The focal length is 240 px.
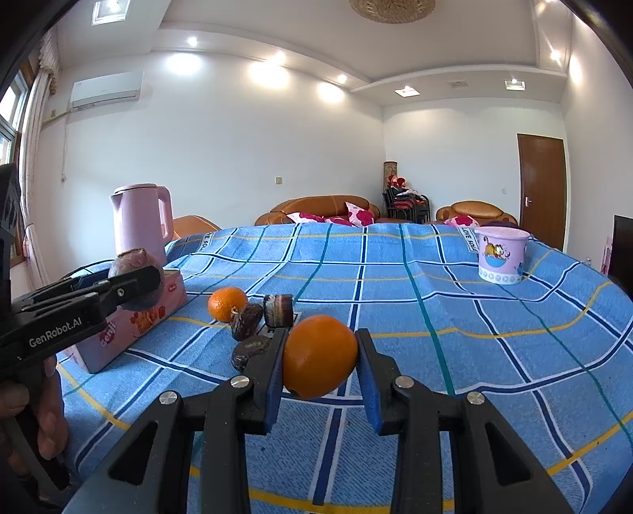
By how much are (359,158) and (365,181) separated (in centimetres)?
41.0

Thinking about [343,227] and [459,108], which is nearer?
[343,227]

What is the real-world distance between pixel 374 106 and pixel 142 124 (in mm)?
4019

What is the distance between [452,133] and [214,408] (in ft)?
15.295

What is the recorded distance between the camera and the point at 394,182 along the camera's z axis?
3937 millimetres

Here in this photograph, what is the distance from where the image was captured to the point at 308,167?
3090 millimetres

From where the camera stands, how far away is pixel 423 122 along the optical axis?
3549mm

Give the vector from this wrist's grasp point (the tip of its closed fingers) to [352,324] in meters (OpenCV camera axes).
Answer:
(0.033, 0.017, 0.114)

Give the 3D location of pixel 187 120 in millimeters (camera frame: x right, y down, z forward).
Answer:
(-1358, -1562, 1863)

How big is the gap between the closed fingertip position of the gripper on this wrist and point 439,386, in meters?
0.096

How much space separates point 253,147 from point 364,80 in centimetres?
224.2

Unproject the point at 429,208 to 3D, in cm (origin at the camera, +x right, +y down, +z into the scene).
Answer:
(195.2, -113.2, 387.7)

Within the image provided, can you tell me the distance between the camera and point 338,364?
95 mm

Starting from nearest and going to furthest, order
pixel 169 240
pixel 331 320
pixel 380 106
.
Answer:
1. pixel 331 320
2. pixel 169 240
3. pixel 380 106

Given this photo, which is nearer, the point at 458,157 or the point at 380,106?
the point at 458,157

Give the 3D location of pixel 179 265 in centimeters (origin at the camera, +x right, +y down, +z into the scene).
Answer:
(-30.7, -1.5, 46.9)

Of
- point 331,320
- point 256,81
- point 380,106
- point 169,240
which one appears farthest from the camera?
point 380,106

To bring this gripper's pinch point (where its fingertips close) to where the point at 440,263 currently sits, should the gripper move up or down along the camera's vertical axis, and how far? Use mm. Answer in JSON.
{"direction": "up", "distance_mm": 53}

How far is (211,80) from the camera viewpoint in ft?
6.174

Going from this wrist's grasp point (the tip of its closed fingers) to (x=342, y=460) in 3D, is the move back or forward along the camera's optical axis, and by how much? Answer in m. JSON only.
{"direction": "back", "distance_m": 0.028}

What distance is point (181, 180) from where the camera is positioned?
6.571 feet

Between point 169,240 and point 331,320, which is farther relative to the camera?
point 169,240

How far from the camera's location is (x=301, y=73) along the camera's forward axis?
8.657ft

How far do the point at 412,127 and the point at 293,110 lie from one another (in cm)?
238.4

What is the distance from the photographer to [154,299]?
15.0 cm

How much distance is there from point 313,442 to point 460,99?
4899 millimetres

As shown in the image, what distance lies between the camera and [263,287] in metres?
0.346
